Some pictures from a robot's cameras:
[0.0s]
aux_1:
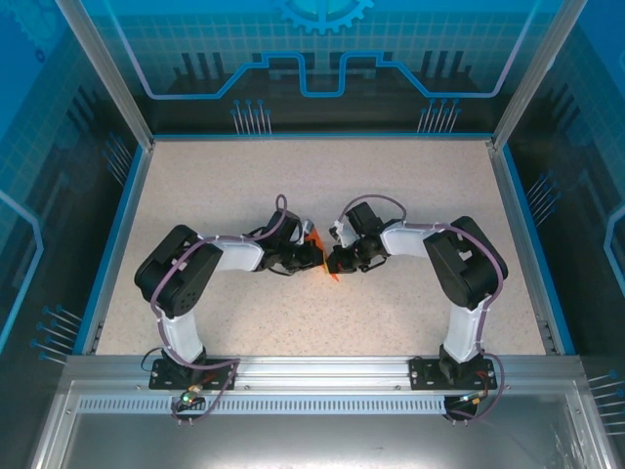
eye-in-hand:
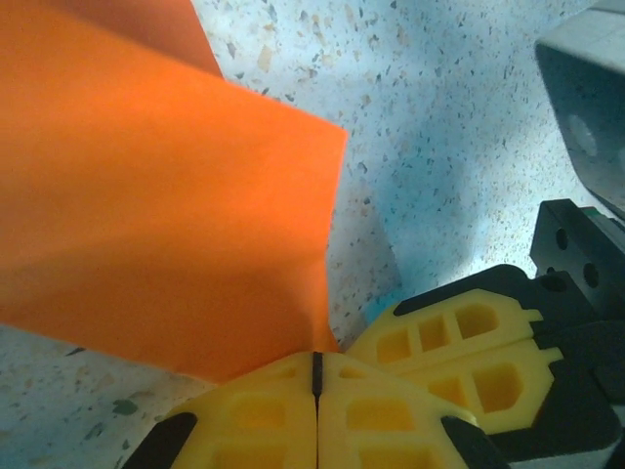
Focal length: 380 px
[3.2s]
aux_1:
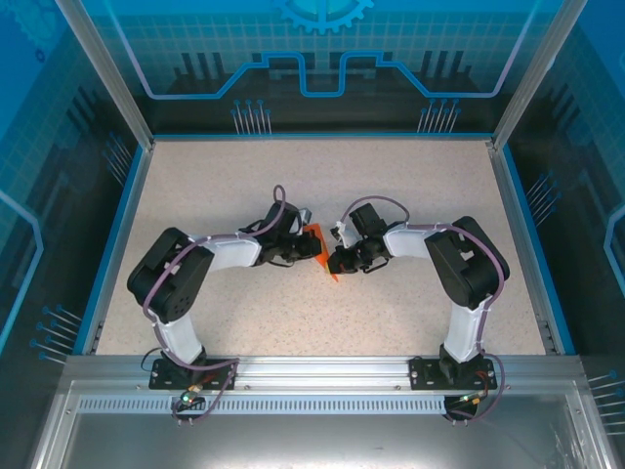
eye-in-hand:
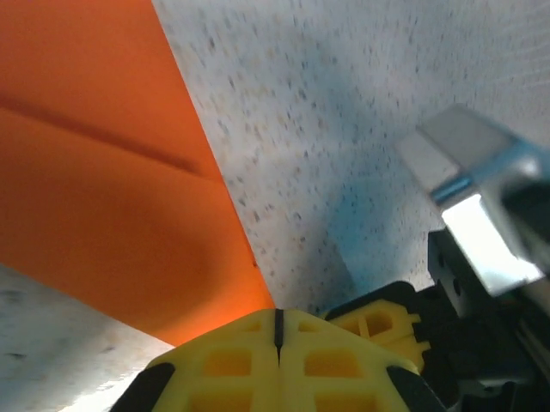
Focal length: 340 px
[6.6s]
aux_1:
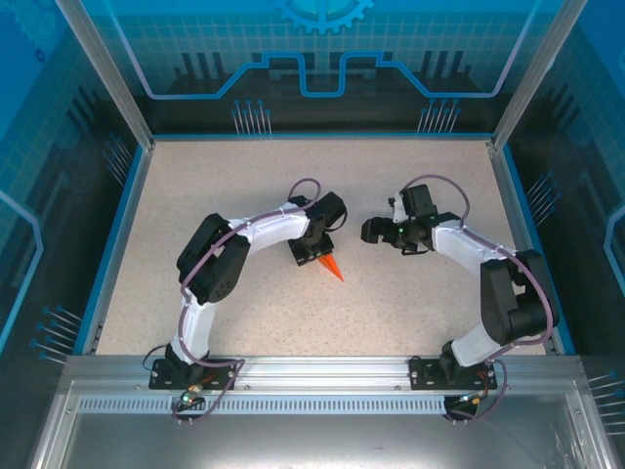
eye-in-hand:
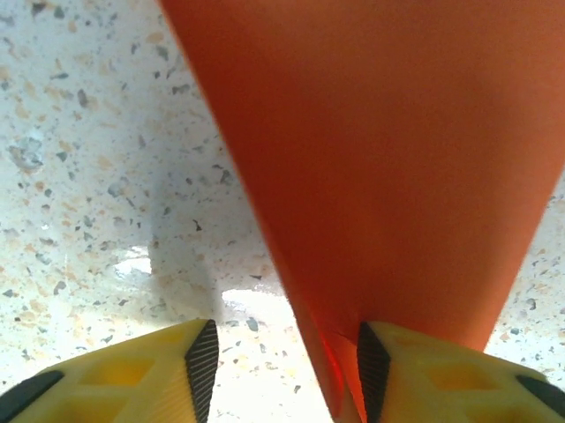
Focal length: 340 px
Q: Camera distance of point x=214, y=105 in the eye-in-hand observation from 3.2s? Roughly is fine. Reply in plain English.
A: Depth: 12 centimetres.
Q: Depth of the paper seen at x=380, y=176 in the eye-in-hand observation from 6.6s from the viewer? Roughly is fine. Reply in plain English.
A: Estimated at 9 centimetres.
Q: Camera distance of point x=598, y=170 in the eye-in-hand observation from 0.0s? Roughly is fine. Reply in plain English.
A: It's roughly 9 centimetres from the lens.
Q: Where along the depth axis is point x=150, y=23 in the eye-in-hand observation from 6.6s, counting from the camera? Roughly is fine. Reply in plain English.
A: Point x=150, y=23 in the eye-in-hand observation from 6.6s sits about 7 centimetres away.
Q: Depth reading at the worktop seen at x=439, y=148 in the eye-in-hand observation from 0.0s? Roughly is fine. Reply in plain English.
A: The depth is 14 centimetres.
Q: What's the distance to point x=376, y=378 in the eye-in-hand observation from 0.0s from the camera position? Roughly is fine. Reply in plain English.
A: Estimated at 8 centimetres.
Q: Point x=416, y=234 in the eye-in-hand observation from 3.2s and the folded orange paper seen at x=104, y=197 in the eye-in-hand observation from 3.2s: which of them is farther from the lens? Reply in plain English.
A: The more distant is point x=416, y=234 in the eye-in-hand observation from 3.2s.
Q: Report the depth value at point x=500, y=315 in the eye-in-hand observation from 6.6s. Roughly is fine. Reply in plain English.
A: The depth is 10 centimetres.
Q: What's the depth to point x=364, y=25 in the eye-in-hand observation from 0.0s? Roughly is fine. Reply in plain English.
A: Roughly 10 centimetres.
